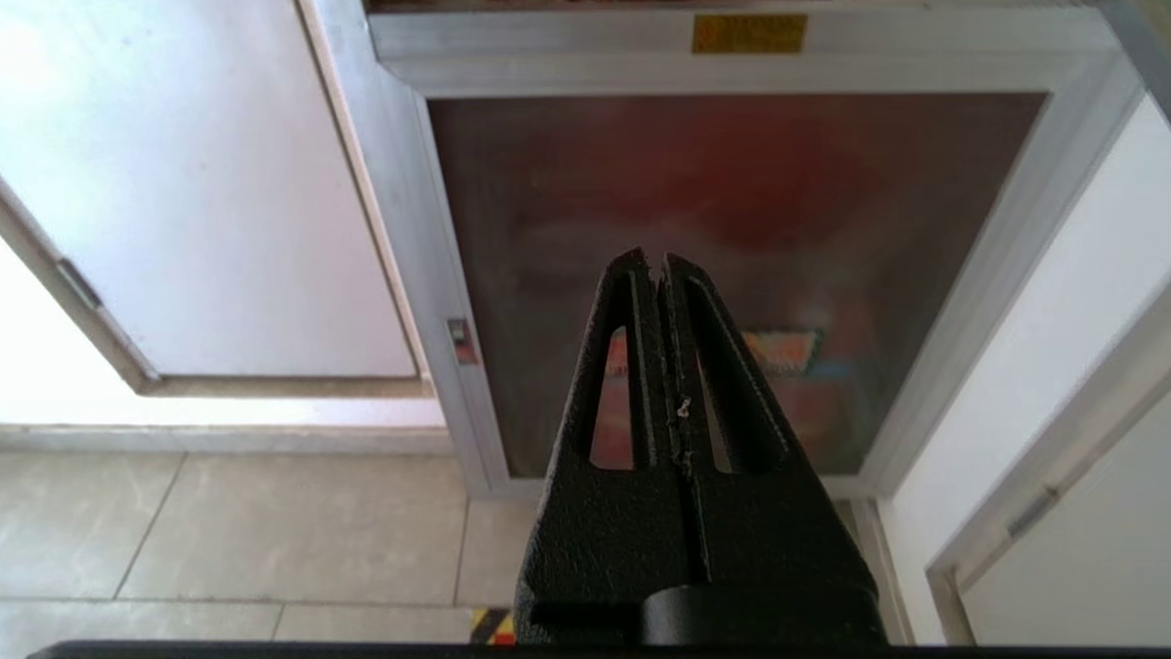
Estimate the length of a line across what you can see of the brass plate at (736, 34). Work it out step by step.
True size ≈ 9.3 cm
Edges: (693, 34), (804, 34)
Size in the image = 804 - 693 = 111 px
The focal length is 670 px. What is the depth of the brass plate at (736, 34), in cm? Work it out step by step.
Distance = focal length · true size / size in the image = 670 · 9.3 / 111 = 56.1 cm
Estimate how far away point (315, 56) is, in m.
0.803
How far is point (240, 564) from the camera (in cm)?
120.2
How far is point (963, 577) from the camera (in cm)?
92.4
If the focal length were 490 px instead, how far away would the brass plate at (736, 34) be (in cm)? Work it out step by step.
Distance = focal length · true size / size in the image = 490 · 9.3 / 111 = 41.1 cm
